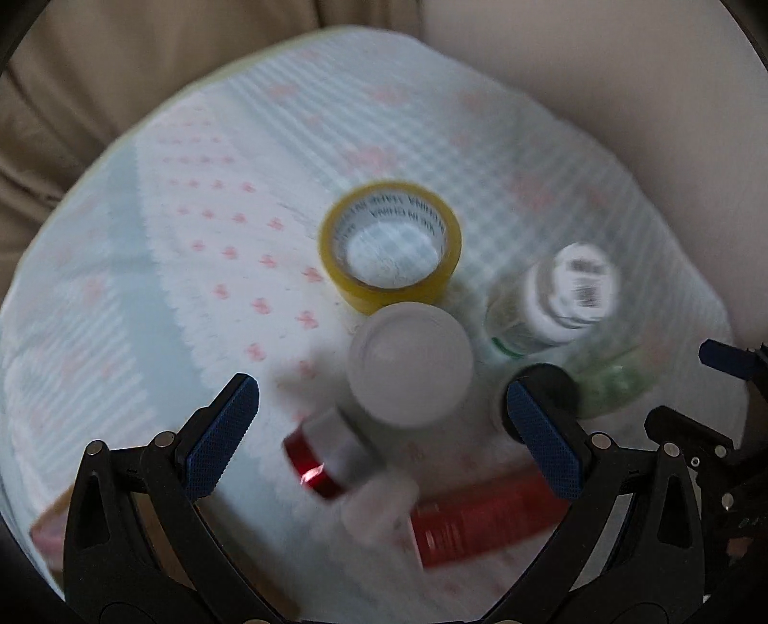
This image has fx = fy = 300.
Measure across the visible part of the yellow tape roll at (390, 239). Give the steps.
True size ≈ 9.6 cm
Edges: (320, 257), (460, 232)
Size in pixels = √((460 - 320)² + (257 - 232)²) = 142 px
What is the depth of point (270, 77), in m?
0.354
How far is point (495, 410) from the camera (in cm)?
18.7
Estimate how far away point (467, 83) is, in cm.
33.6
